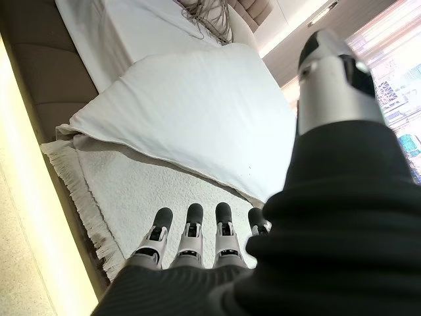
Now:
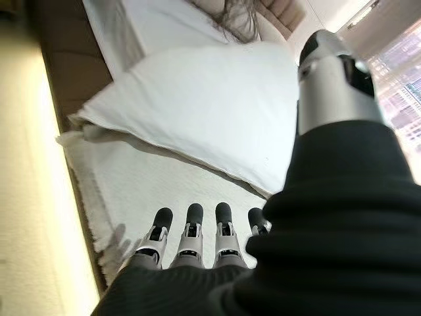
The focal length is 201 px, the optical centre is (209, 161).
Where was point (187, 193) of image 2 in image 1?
[182, 199]
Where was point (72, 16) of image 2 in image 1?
[38, 0]
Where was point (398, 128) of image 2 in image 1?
hidden
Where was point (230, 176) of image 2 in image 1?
[219, 183]
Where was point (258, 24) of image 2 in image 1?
[229, 18]
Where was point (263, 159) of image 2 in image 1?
[245, 165]
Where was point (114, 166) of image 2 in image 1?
[110, 177]
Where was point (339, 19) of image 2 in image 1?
[298, 17]
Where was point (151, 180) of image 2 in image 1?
[149, 189]
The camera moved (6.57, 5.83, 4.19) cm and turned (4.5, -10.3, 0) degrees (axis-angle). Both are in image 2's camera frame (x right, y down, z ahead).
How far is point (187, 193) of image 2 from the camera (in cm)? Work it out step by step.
Match in image 1: (182, 199)
Lens distortion: small
With the camera's turn undone = (182, 199) rotated by (-4.5, 10.3, 0) degrees = (218, 215)
Parallax in x = 218 - 187 = 31 px
Pixels from centre = 218 - 209 = 9 px
Depth = (focal length * move right - pixels from centre * move ahead) / parallax = (201 * 6.57 - 9 * 4.19) / 31 = (1320.57 - 37.71) / 31 = 1282.86 / 31 = 41.4 cm
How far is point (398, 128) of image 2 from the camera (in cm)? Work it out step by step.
Match in image 1: hidden, so can't triangulate
Estimated depth: about 246.3 cm
